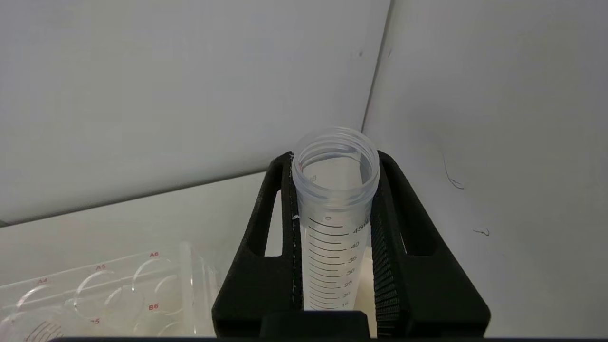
Measured from the camera, point x=427, y=137 is 24.4 centimetres away.
Measured from the camera, point x=141, y=209 is 32.1 centimetres away.
Measured from the camera, point x=521, y=205 is 17.1 centimetres away.
Measured from the camera, point x=90, y=102 is 23.7 centimetres away.
Measured from the camera, point x=105, y=110 is 24.7 centimetres away.
Measured from the camera, point x=475, y=248 is 21.8 centimetres away.
